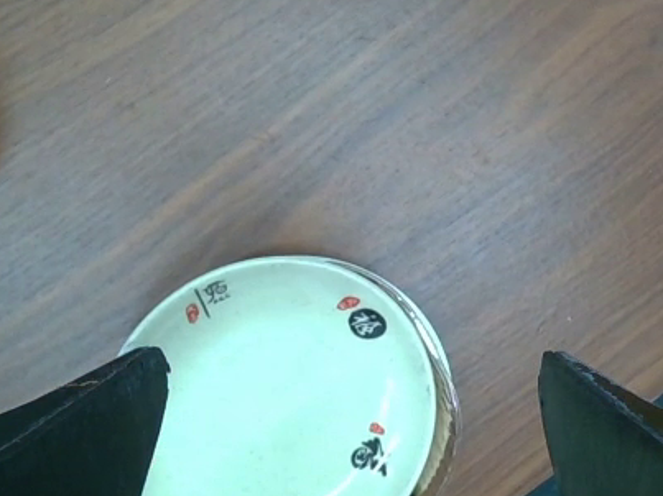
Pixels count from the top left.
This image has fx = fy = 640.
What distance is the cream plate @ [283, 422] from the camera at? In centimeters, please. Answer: Around 30.5 centimeters.
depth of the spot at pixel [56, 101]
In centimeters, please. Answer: Around 29.7 centimeters.
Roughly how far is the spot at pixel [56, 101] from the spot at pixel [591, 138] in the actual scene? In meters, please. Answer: Around 0.260 meters.
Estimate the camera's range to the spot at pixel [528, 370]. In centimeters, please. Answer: Around 33.3 centimeters.
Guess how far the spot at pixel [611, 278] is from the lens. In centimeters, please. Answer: Around 33.4 centimeters.
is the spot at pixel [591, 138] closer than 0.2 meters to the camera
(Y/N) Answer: N.
